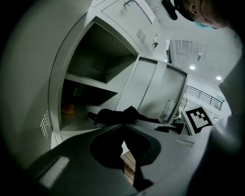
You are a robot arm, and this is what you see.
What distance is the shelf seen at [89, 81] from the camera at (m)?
0.204 metres
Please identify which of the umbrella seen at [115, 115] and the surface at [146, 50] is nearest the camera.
the umbrella seen at [115, 115]
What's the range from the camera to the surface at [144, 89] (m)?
0.240 metres
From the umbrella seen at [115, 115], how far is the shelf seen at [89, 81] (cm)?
16.5 centimetres
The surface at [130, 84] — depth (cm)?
27.0 centimetres
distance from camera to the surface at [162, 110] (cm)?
21.5 centimetres
